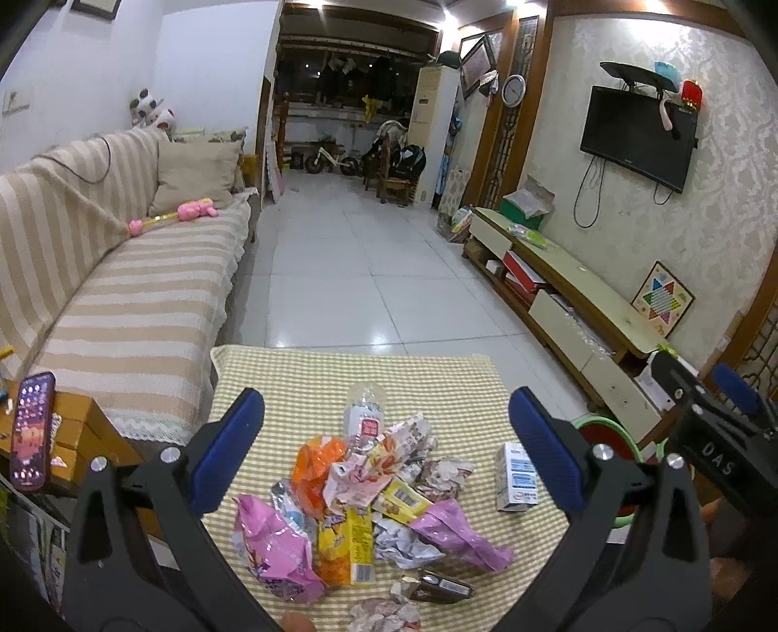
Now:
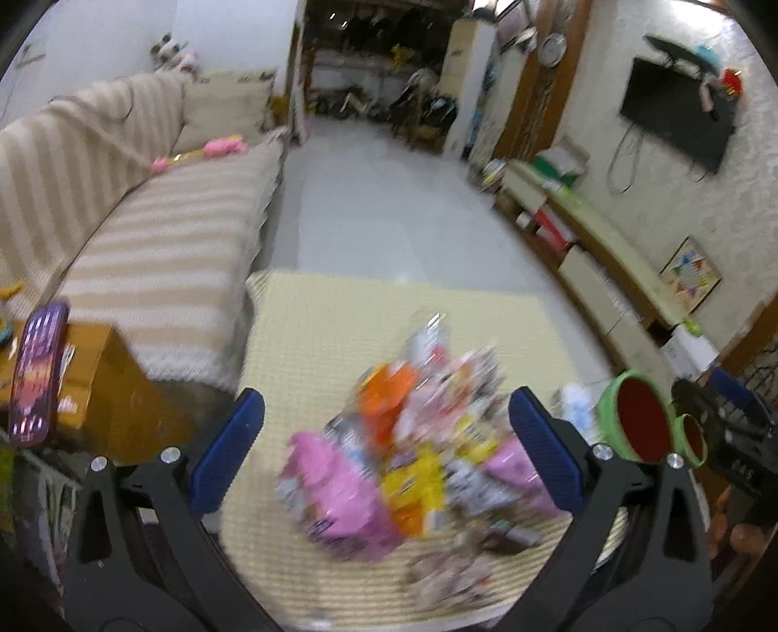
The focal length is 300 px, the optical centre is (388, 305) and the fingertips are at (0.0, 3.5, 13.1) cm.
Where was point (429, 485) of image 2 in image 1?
[356, 542]
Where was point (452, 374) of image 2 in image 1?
[374, 446]
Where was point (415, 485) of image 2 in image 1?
[344, 541]
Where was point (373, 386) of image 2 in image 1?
[302, 458]
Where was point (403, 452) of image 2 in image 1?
[334, 513]
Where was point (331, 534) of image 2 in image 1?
[266, 577]
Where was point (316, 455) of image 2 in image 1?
[255, 514]
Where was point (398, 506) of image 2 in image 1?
[333, 557]
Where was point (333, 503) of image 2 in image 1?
[267, 552]
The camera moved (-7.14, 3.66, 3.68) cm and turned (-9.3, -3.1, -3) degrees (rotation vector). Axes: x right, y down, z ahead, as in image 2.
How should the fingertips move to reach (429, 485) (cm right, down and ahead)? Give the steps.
Match in image 1: (356, 542)
Lens distortion: too large to triangulate
Depth by eye ≈ 24.9 cm
Right of the camera ≈ 4.0 cm
Down from the camera ≈ 17.4 cm
Offset = (right, down, depth) - fingertips = (4.0, 17.4, 24.9) - (0.0, 3.5, 13.1) = (4.0, 13.9, 11.8) cm
Between the fingers? no
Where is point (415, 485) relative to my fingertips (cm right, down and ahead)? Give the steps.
Match in image 1: (344, 541)
Lens distortion: too large to triangulate
Depth by eye ≈ 25.1 cm
Right of the camera ≈ 2.7 cm
Down from the camera ≈ 17.4 cm
Offset = (right, down, depth) - fingertips = (2.7, 17.4, 25.1) - (0.0, 3.5, 13.1) = (2.7, 13.9, 12.0) cm
Between the fingers? no
